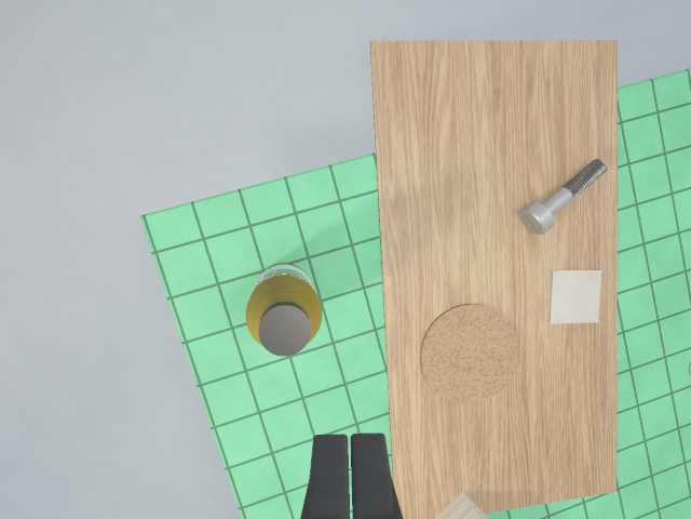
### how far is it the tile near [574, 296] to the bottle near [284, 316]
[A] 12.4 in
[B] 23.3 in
A

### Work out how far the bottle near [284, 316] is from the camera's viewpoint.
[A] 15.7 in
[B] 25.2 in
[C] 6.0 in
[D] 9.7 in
D

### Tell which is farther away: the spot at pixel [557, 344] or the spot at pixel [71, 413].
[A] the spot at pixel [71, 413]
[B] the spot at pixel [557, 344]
A

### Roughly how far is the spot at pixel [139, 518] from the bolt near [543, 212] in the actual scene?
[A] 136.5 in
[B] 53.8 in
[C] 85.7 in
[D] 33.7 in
B

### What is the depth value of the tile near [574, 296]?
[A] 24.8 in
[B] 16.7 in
B

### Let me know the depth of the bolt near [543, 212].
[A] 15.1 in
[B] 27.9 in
A

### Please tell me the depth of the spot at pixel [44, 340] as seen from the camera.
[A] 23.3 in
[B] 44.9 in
B

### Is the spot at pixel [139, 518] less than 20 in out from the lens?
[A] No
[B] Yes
A

